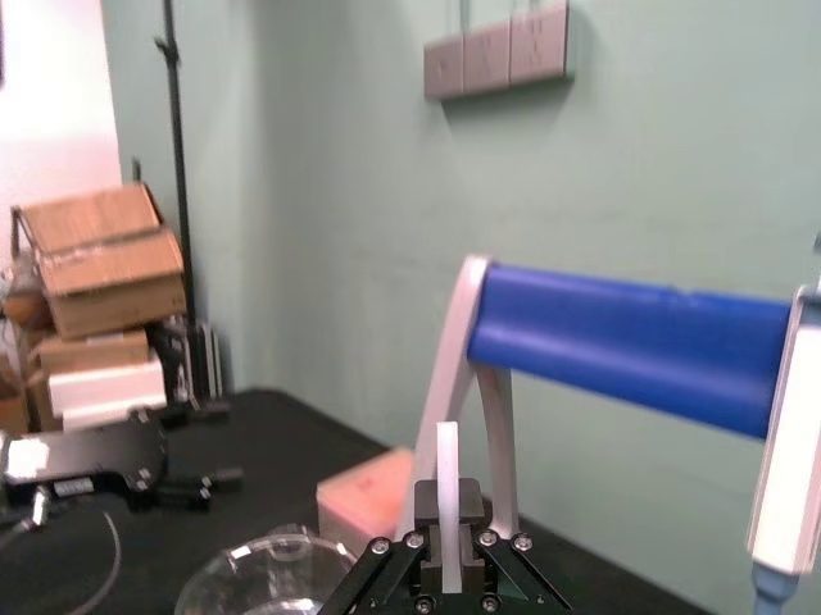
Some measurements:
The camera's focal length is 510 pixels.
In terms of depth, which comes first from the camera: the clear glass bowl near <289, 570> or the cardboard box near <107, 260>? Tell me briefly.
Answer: The clear glass bowl is closer.
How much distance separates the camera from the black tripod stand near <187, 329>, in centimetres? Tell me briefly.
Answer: I'd estimate 115 centimetres.
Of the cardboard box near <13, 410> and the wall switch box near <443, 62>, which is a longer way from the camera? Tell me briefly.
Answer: My answer is the cardboard box.
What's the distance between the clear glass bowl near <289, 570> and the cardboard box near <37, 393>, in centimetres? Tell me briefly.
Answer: It comes to 186 centimetres.
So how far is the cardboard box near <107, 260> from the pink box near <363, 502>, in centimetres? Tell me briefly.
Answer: Somewhere around 146 centimetres.
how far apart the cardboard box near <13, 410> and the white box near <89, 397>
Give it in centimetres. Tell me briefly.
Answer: Looks like 70 centimetres.
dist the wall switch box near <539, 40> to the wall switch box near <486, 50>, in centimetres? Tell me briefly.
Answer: Around 9 centimetres, point to point.
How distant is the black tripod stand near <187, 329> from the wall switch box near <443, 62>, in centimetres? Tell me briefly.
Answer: It's about 80 centimetres.
